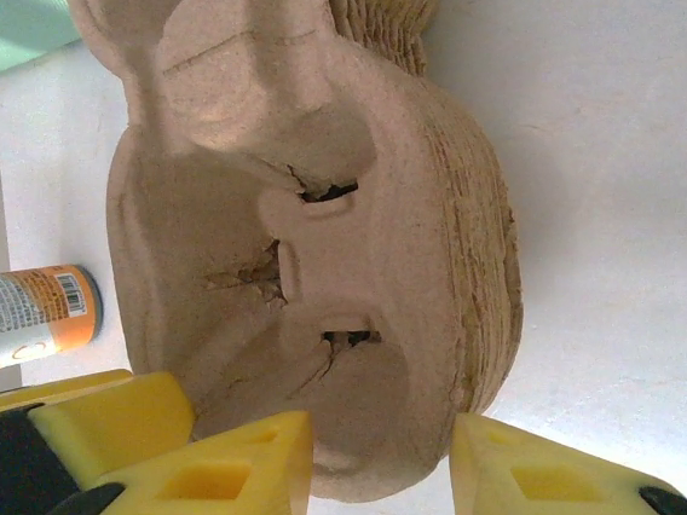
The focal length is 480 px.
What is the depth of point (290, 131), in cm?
11.5
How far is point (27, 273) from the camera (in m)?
0.274
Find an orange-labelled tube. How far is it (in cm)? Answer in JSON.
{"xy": [39, 318], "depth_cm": 26.5}
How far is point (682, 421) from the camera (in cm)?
14.6
